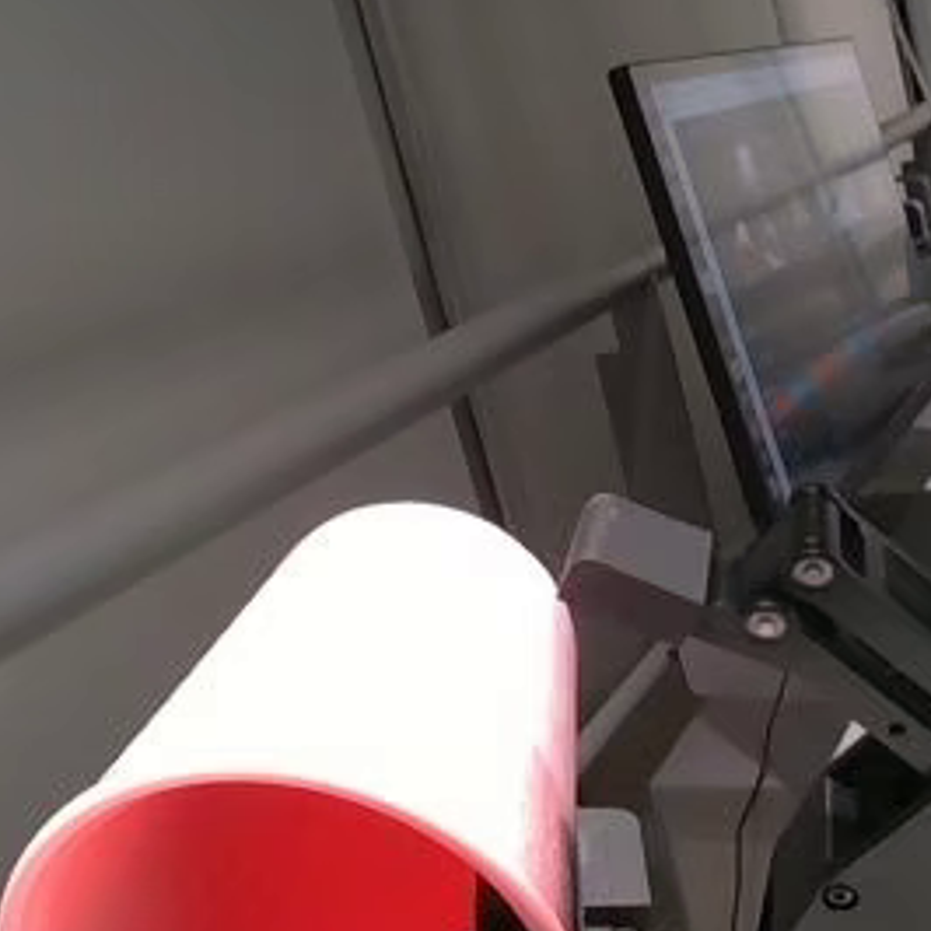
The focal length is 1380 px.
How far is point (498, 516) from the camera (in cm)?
141.6
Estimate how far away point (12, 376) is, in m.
0.903
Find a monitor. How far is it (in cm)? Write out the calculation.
Pixel: (771, 187)
Edges: (729, 54), (867, 480)
Size in the image = sqrt((867 - 729)^2 + (480 - 54)^2) = 448 px
Physical size ≈ 36.8 cm
Distance = focal length * physical size / size in the image = 1380 * 36.8 / 448 = 113.4 cm
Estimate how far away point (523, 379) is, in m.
1.481
